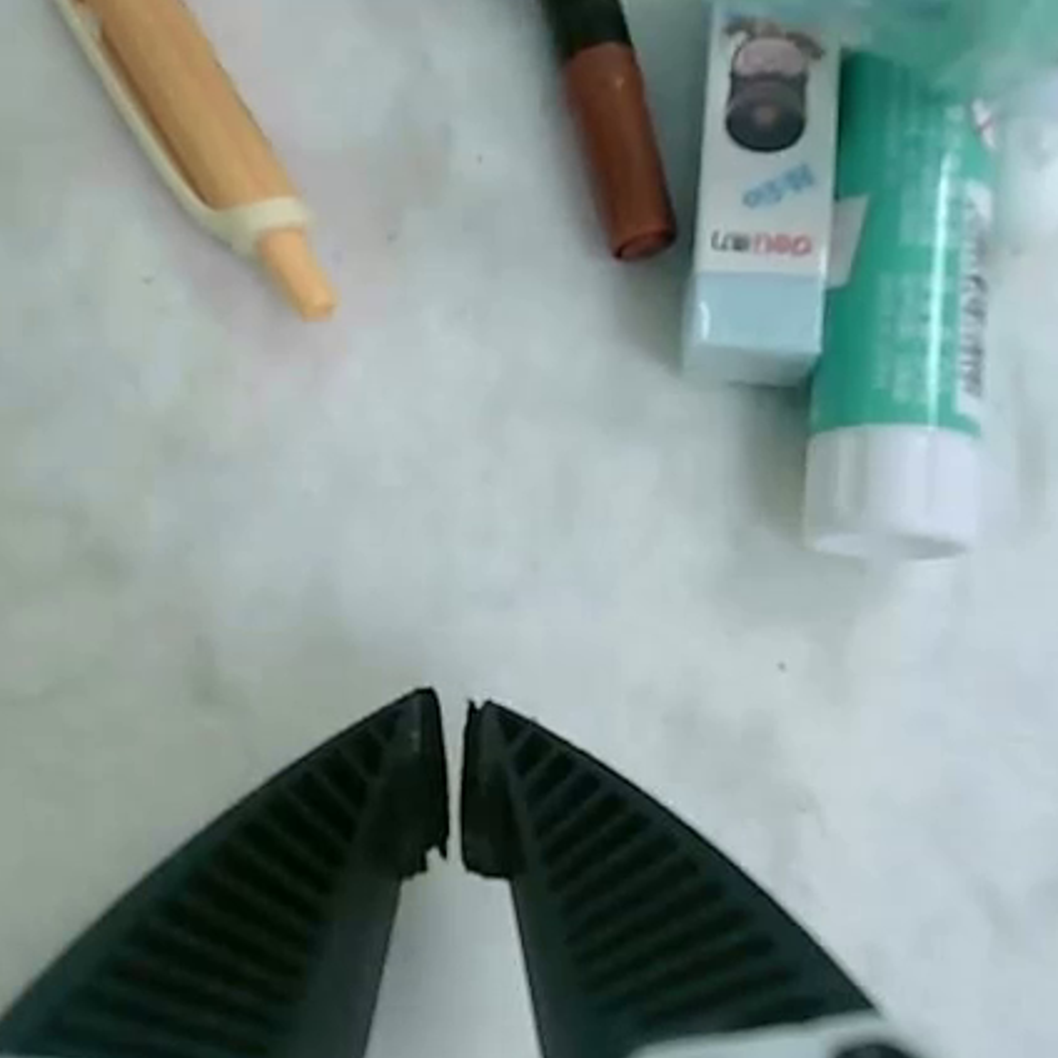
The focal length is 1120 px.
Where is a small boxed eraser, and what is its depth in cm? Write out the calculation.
Location: (764, 200)
Opposite edges: (697, 191), (831, 202)
Span in the image = √((831 - 697)² + (202 - 191)²) = 134 px
True span ≈ 1.5 cm
Depth = focal length · true span / span in the image = 1120 · 1.5 / 134 = 12.5 cm
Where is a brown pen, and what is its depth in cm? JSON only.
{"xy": [607, 126], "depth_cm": 13.5}
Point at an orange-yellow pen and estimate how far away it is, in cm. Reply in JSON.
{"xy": [190, 113], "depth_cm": 13.3}
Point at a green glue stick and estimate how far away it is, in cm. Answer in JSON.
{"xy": [914, 338], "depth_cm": 12.0}
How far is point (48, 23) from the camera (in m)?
0.15
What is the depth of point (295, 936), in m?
0.09
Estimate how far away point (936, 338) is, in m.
0.12
